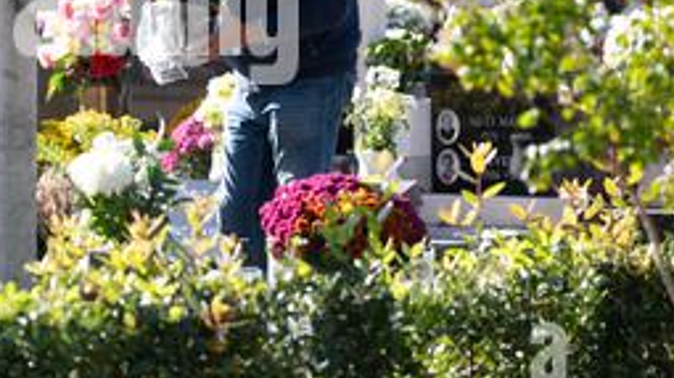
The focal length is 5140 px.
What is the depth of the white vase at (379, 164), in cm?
1967.2
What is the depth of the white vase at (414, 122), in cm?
2250.0
